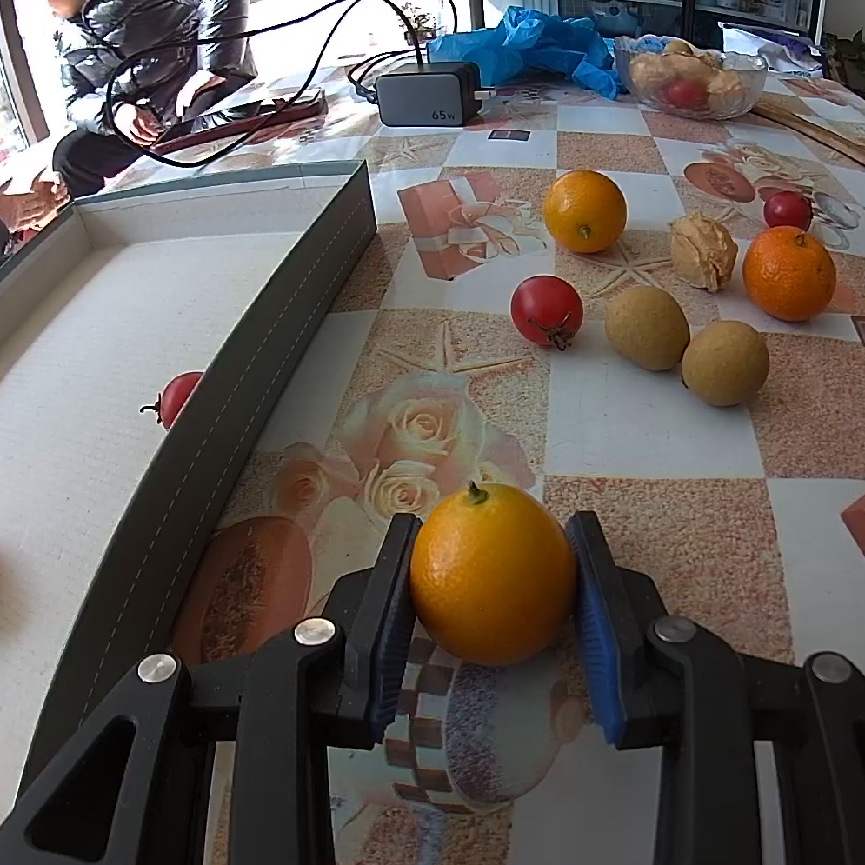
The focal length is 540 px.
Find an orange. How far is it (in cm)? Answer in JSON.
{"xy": [493, 574], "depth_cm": 9.0}
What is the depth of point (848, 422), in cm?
14.8
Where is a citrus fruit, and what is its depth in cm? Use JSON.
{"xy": [788, 268], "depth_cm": 16.5}
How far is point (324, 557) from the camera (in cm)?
12.7
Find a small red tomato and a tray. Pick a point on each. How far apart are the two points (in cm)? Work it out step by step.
Small red tomato: pixel (546, 308), depth ≈ 16.5 cm
Tray: pixel (208, 244), depth ≈ 23.8 cm
Offset in the image plane ≈ 16.9 cm
Depth offset = 23.8 - 16.5 = 7.3 cm
Total distance = √(offset in the image plane² + depth offset²) = √(16.9² + 7.3²) = 18.4 cm
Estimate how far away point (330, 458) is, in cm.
14.8
